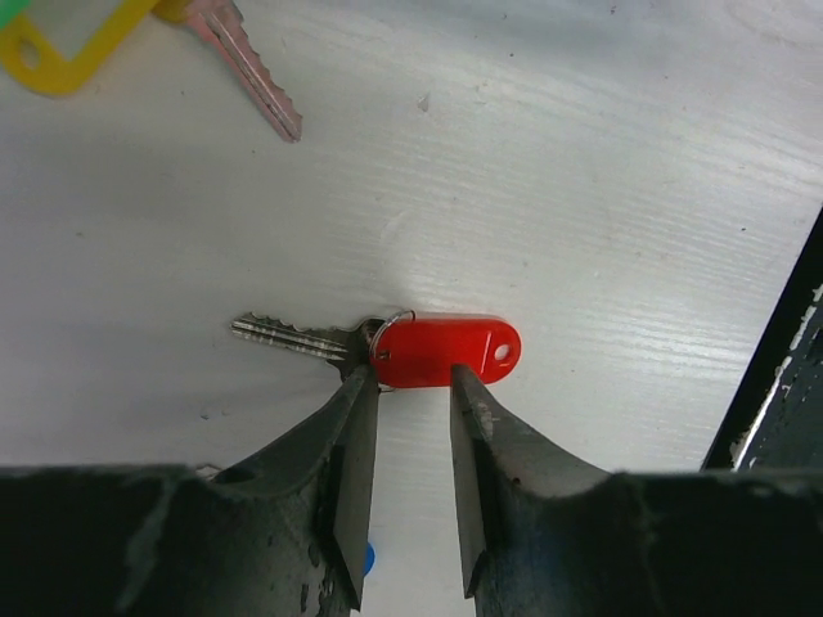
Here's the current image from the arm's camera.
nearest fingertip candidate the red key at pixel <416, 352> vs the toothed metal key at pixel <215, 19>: The red key.
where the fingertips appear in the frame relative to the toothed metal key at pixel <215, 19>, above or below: Below.
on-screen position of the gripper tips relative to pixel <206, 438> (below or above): Above.
